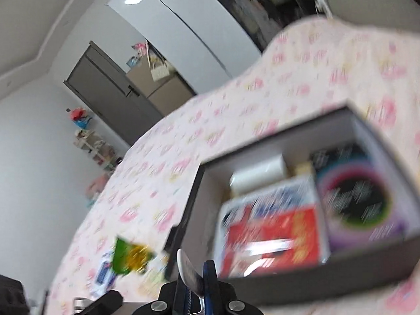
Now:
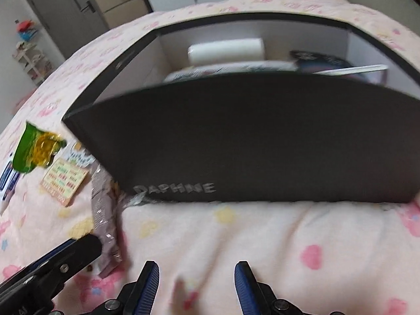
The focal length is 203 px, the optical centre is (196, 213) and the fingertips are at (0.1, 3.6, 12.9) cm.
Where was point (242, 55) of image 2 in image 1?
[270, 180]
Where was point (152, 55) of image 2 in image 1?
[206, 188]
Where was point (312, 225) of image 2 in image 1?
out of view
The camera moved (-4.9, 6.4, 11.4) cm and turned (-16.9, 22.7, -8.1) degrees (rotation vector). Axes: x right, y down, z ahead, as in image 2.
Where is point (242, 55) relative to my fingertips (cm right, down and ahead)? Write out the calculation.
Match in image 1: (270, 180)
Lens distortion: too large to triangulate
Estimated depth ≈ 20.2 cm
Right of the camera ≈ 6.0 cm
Down from the camera ≈ -20.7 cm
Offset = (right, down, depth) - fingertips = (6.0, -20.7, 20.2) - (0.1, 3.6, 12.9) = (5.9, -24.3, 7.3) cm
If I closed now, would that point be between the fingertips? no
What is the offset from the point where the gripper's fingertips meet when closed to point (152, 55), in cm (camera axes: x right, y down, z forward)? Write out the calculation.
Match in image 1: (206, 188)
Lens distortion: too large to triangulate
Estimated depth ≈ 20.7 cm
Right of the camera ≈ -5.8 cm
Down from the camera ≈ -21.1 cm
Offset = (right, down, depth) - fingertips = (-5.8, -21.1, 20.7) - (0.1, 3.6, 12.9) = (-5.9, -24.7, 7.8) cm
If I closed now, would that point be between the fingertips? no
